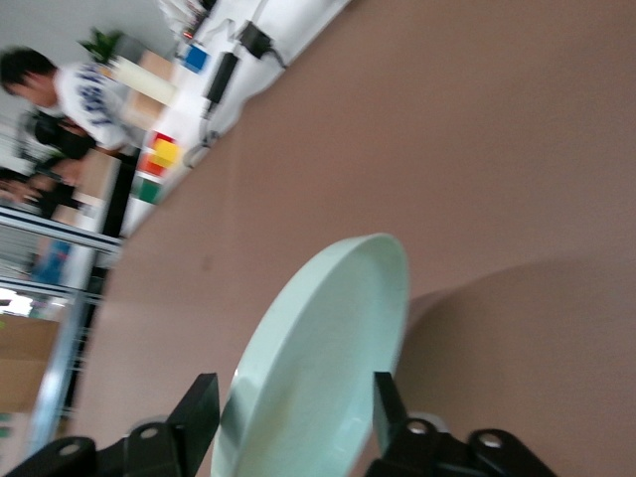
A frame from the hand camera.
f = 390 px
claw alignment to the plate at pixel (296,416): 0 in to the left, then 1 in down
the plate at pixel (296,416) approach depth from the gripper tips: 1 in
